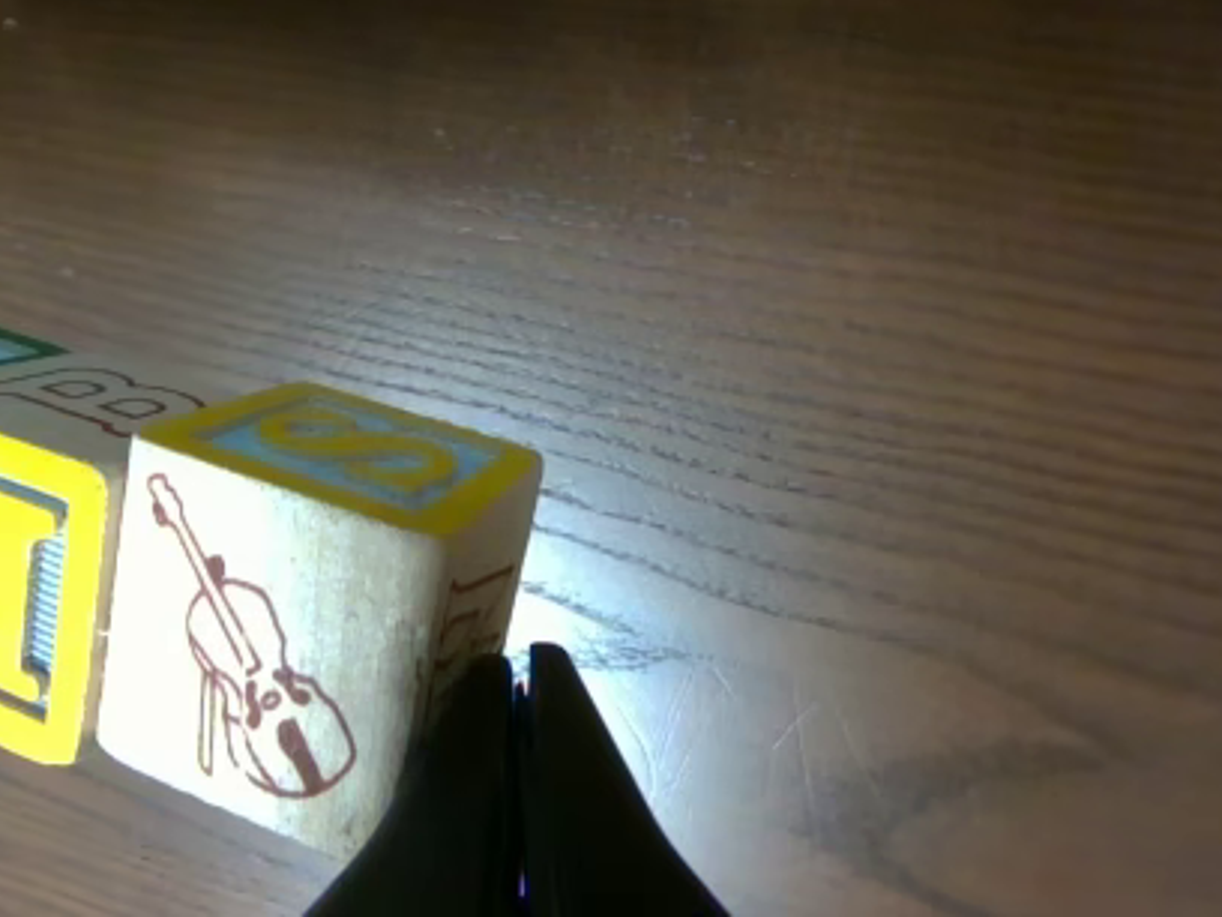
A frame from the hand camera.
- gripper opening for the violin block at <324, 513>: 3.2 centimetres
